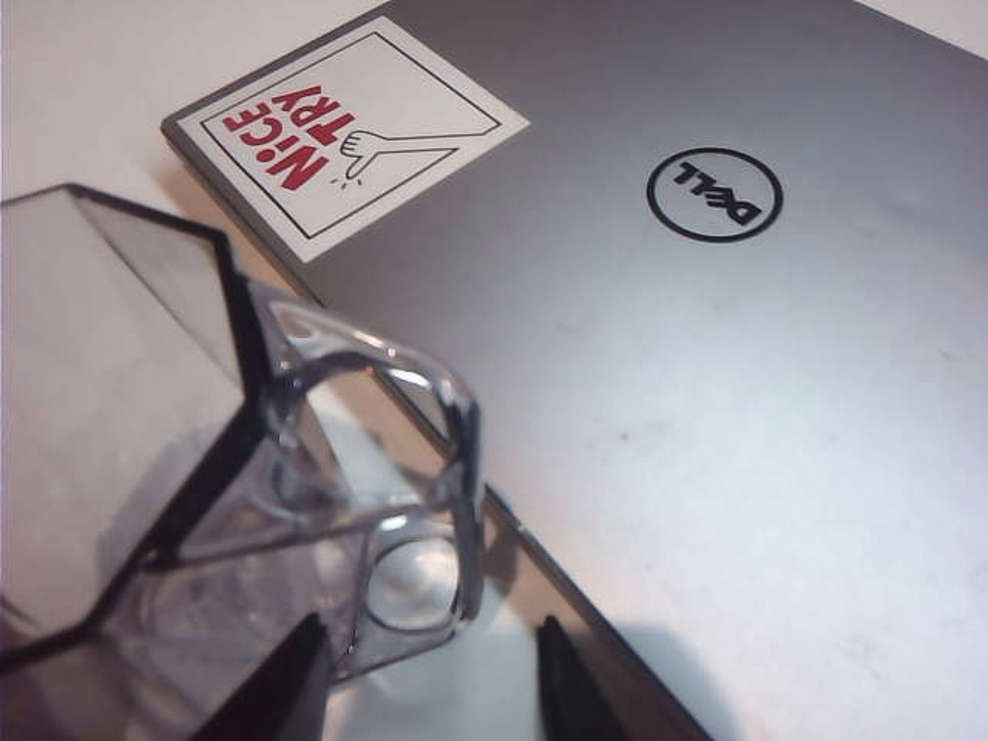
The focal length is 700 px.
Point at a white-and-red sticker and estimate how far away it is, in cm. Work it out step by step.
Position in the image: (345, 131)
Edge pixels: (242, 192), (448, 65)
Apparent span = sqrt((448 - 242)**2 + (192 - 65)**2) = 242 px
Actual span ~ 8.8 cm
Depth = focal length * actual span / apparent span = 700 * 8.8 / 242 = 25.5 cm
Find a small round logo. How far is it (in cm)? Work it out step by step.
Position in the image: (712, 193)
Edge pixels: (647, 194), (781, 194)
Apparent span = 781 - 647 = 134 px
Actual span ~ 4.0 cm
Depth = focal length * actual span / apparent span = 700 * 4.0 / 134 = 20.9 cm
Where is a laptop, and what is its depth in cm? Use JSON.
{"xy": [695, 261], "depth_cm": 20.2}
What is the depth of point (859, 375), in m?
0.179
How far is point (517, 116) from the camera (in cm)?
24.1
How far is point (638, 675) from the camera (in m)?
0.151
